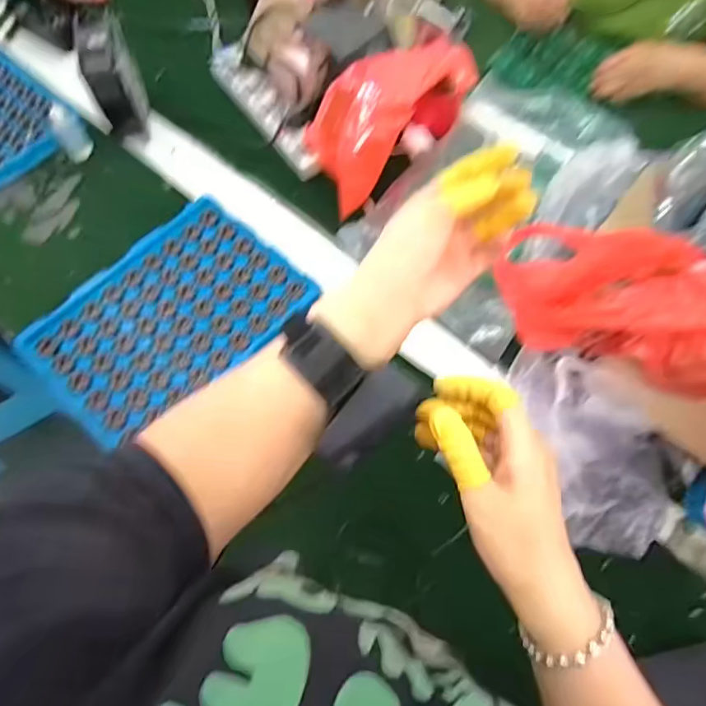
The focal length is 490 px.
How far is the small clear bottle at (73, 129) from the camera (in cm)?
82.8
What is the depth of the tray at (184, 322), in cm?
71.8
